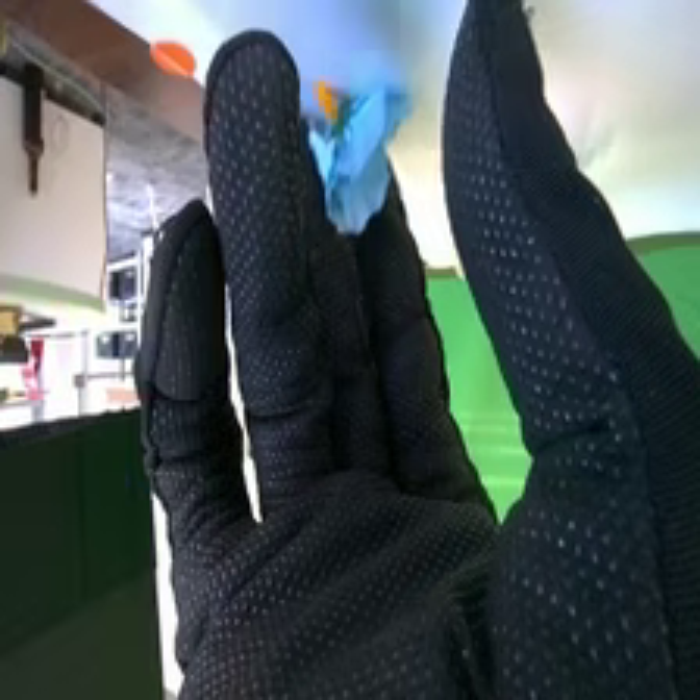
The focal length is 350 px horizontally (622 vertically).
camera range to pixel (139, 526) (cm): 56.7
